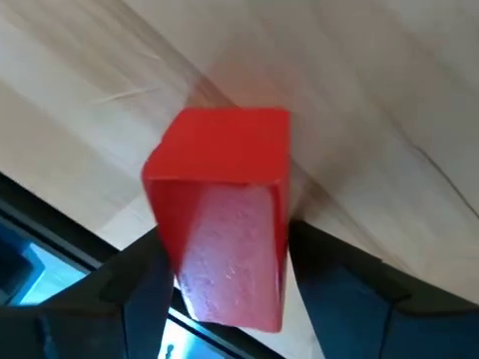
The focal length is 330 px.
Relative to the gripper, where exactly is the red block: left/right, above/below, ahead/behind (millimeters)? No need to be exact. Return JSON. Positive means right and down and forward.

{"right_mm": -7, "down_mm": -23, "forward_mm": -32}

